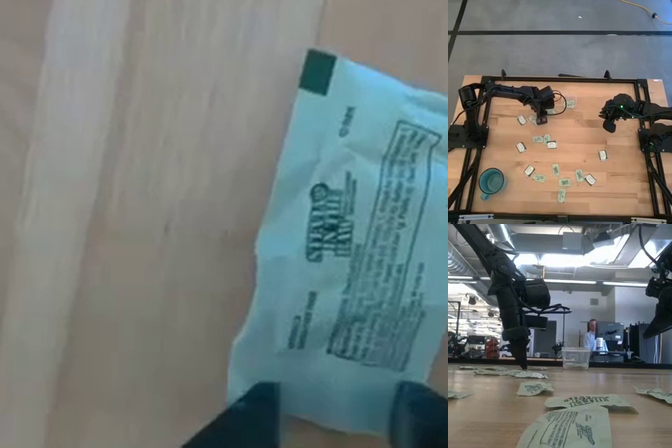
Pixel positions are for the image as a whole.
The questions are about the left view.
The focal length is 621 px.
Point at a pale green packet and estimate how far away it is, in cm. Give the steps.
Location: (364, 242)
Opposite edges: (316, 424), (407, 85)
Apparent size = √((407 - 316)² + (424 - 85)²) = 351 px
Real size ≈ 4.8 cm
Depth = focal length · real size / apparent size = 621 · 4.8 / 351 = 8.5 cm
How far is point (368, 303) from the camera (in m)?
0.085
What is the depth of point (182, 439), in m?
0.094
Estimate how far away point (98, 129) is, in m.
0.089
